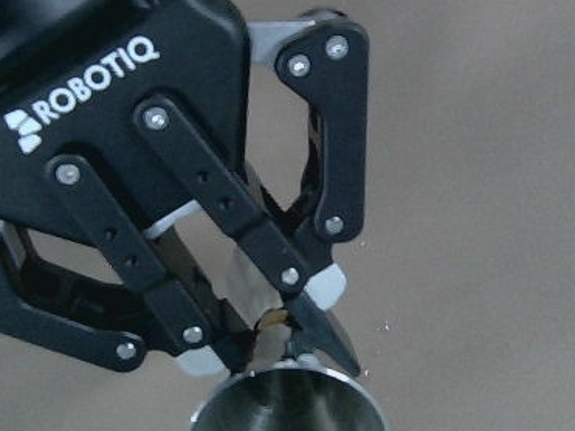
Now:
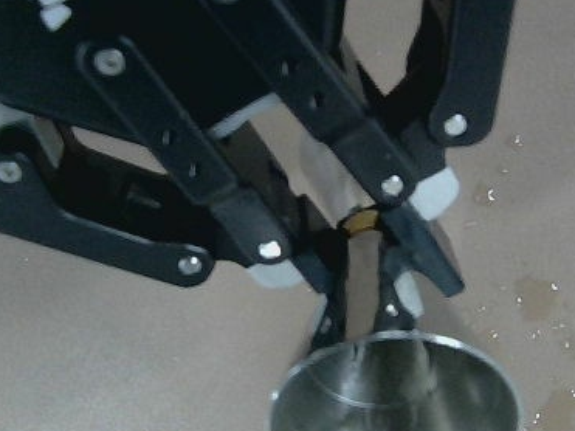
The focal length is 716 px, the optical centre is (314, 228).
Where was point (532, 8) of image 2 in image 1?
[392, 203]
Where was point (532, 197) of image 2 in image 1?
[403, 360]
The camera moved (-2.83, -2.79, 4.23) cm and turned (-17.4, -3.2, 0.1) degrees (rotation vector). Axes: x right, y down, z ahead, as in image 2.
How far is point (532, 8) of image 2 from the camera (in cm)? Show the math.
In image 1: (392, 203)
Lens distortion: small
Without the rotation = (392, 203) rotated by (17.4, 3.2, -0.1) degrees = (439, -26)
Shift in x = 439 - 532 = -93 px
Pixels from centre = 439 - 314 = 125 px
Depth = (focal length * move right - pixels from centre * move ahead) / shift = (716 * (-2.83) - 125 * 4.23) / (-93) = (-2026.28 - 528.75) / (-93) = -2555.03 / (-93) = 27.5 cm
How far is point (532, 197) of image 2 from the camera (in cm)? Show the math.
In image 1: (403, 360)
Lens distortion: small
Without the rotation = (403, 360) rotated by (17.4, 3.2, -0.1) degrees = (443, 141)
Shift in x = 443 - 532 = -89 px
Pixels from centre = 443 - 314 = 129 px
Depth = (focal length * move right - pixels from centre * move ahead) / shift = (716 * (-2.83) - 129 * 4.23) / (-89) = (-2026.28 - 545.67) / (-89) = -2571.95 / (-89) = 28.9 cm
